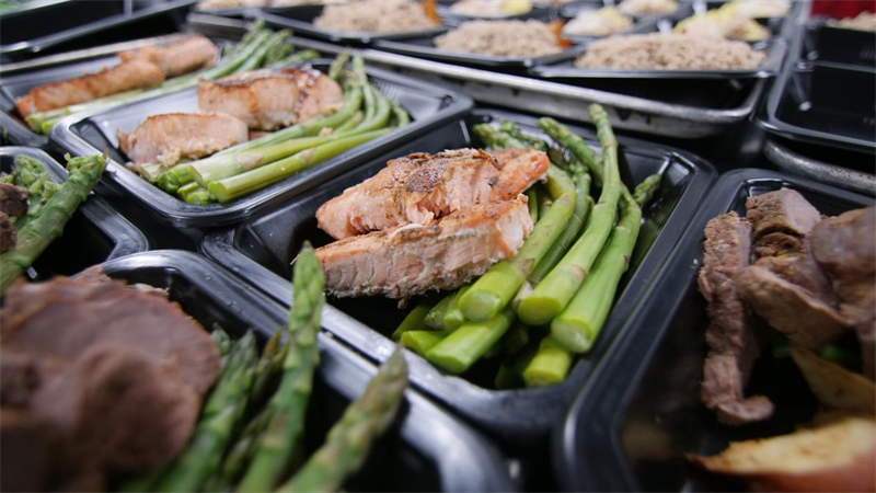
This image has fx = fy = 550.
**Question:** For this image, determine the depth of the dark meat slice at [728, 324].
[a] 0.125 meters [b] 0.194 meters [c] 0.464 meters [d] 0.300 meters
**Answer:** [b] 0.194 meters

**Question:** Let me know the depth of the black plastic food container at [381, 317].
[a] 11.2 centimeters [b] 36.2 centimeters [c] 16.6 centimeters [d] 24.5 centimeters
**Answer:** [d] 24.5 centimeters

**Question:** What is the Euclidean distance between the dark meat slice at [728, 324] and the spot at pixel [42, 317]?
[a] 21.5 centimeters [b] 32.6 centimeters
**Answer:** [a] 21.5 centimeters

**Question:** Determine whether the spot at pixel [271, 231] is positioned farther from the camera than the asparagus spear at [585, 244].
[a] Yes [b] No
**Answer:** [a] Yes

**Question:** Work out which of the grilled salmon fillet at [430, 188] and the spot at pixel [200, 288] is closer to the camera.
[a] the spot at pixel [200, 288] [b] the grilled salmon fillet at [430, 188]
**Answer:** [a] the spot at pixel [200, 288]

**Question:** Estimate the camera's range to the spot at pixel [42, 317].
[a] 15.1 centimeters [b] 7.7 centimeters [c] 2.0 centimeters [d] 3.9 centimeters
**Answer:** [a] 15.1 centimeters

